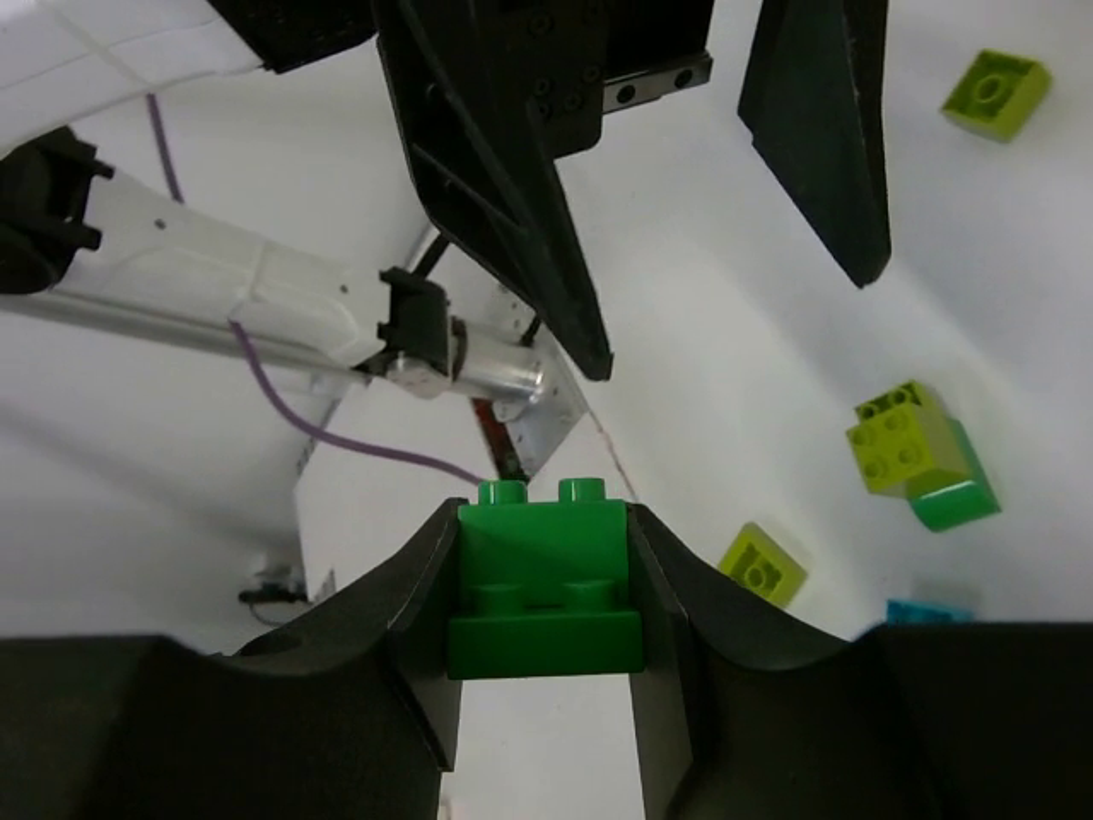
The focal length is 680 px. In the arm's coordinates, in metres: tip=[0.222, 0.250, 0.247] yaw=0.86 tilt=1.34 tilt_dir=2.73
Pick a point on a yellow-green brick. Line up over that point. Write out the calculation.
Yellow-green brick: at (753, 562)
Spot straight below the gripper: (1001, 578)
Gap right in the image ≈ -0.123 m
Gap up in the image ≈ 0.020 m
Image right, in the arm's axes = (cos(yaw), sin(yaw)) = (cos(0.86), sin(0.86)) = (0.652, 0.758)
Image up, in the arm's axes = (-sin(yaw), cos(yaw)) = (-0.758, 0.652)
Move = gap right * image right + gap up * image up = -0.123 * (0.652, 0.758) + 0.020 * (-0.758, 0.652) = (-0.095, -0.080) m
New position = tip + move = (0.222, 0.250) + (-0.095, -0.080) = (0.127, 0.170) m
Length of the move = sqrt((-0.095)^2 + (-0.080)^2) = 0.124 m
Lined up before moving (within 0.02 m)? 0.124 >= 0.02, so no
